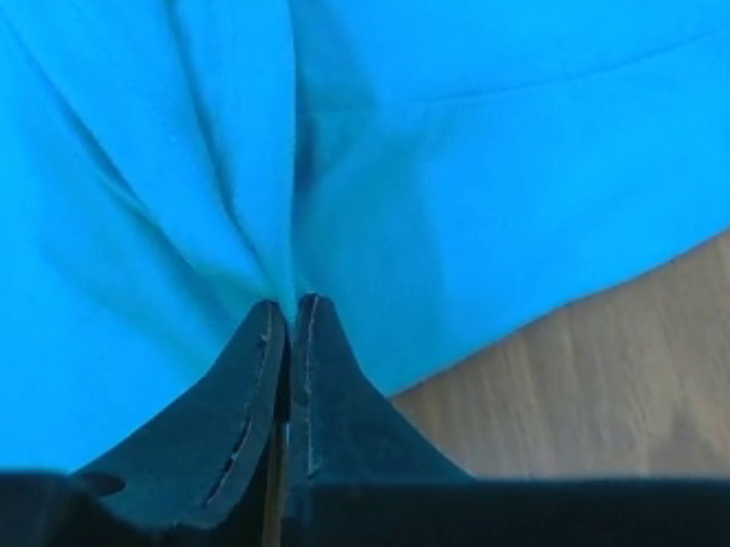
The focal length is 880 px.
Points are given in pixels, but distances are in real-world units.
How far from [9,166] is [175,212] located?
0.143ft

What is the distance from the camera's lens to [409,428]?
0.302 ft

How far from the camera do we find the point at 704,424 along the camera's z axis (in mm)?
210

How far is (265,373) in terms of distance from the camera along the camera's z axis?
10.8 cm

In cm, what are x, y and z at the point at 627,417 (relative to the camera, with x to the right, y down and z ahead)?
(6.1, 3.3, 20.9)

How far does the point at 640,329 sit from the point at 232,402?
136 mm

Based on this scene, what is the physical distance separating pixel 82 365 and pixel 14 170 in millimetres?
47

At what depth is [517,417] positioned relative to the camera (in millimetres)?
208

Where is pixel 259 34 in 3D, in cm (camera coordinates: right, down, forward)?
(-2.3, -5.3, 18.9)

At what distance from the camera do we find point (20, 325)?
0.20 meters

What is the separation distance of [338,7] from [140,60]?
4.6 centimetres

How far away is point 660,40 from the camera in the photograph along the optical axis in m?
0.20

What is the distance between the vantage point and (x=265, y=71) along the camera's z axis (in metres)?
0.19

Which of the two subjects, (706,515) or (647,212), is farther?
(647,212)

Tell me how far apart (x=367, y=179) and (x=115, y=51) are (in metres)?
0.06

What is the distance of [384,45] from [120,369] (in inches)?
3.70

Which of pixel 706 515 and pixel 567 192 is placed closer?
pixel 706 515

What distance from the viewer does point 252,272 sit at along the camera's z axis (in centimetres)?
18.0

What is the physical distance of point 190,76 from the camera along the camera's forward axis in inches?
7.45

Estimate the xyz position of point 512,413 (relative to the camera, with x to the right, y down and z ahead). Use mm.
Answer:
(34, 32, 208)

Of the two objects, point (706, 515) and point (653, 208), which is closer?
point (706, 515)
